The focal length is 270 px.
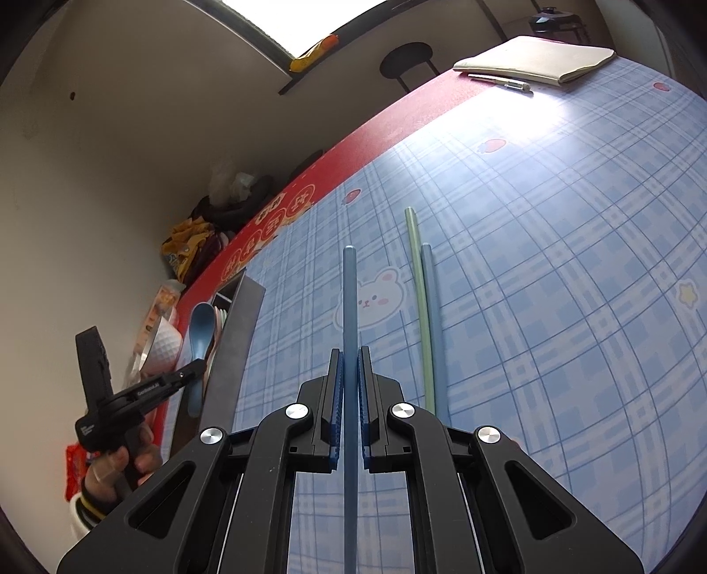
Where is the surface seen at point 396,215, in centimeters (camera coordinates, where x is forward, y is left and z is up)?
(24.5, -4.4, 7.3)

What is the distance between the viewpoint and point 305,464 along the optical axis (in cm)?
6.6

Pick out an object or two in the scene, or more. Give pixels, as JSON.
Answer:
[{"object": "blue chopstick", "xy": [349, 300]}]

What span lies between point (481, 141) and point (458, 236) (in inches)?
4.89

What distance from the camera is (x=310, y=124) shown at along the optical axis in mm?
1050

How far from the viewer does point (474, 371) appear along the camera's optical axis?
12.9 centimetres

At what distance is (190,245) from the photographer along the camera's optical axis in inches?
36.31

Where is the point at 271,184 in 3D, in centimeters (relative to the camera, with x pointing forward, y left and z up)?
(110.4, 34.3, 48.3)

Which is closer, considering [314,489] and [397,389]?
[397,389]

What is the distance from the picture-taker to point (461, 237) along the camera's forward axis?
0.181m

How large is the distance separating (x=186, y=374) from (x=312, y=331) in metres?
0.161

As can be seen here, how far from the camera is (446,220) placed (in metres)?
0.198

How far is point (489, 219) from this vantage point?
169 millimetres

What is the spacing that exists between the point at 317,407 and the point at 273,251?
1.159 ft

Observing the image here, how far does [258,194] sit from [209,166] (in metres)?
0.390

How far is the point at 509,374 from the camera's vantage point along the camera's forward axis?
0.377ft

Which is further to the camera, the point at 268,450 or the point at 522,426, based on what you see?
the point at 522,426

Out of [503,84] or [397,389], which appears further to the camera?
[503,84]
